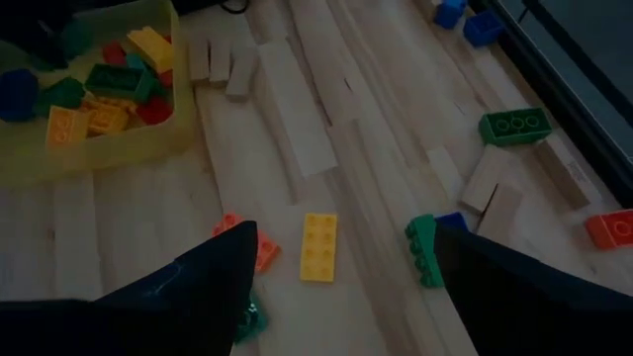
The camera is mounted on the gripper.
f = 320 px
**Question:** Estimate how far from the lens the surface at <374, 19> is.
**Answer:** Approximately 44 centimeters.

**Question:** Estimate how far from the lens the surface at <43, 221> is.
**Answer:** Approximately 36 centimeters.

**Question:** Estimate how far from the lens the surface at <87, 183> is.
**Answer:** Approximately 37 centimeters.

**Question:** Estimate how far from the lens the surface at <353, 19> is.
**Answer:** Approximately 44 centimeters.

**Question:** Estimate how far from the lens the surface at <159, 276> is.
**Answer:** Approximately 7 centimeters.

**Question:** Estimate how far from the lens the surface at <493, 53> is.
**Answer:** Approximately 40 centimeters.

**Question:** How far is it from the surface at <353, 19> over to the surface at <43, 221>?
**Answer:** Approximately 45 centimeters.

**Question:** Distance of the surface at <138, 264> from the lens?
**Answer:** Approximately 33 centimeters.

